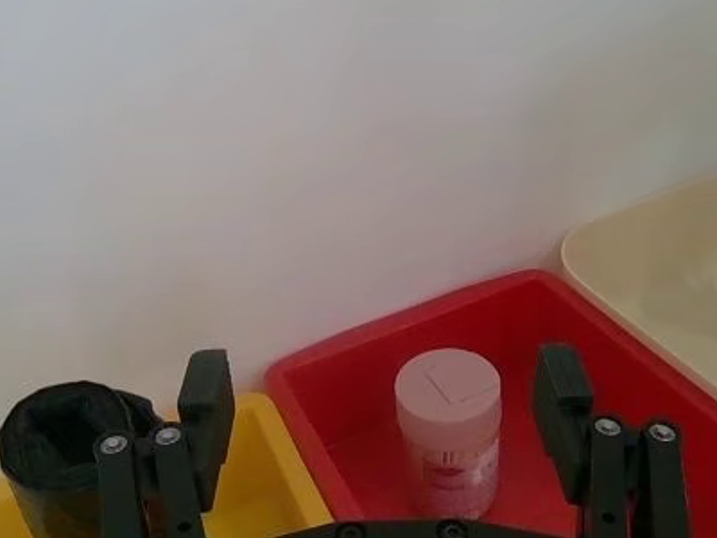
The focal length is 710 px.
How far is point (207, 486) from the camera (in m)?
0.152
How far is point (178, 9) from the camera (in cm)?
27.2
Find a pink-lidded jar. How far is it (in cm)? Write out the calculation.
Location: (449, 425)
Endpoints: (402, 433), (501, 433)
Apparent size = 501 − 402 = 99 px
Real size ≈ 4.7 cm
Depth = focal length × real size ÷ apparent size = 710 × 4.7 ÷ 99 = 33.7 cm
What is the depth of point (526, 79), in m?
0.370
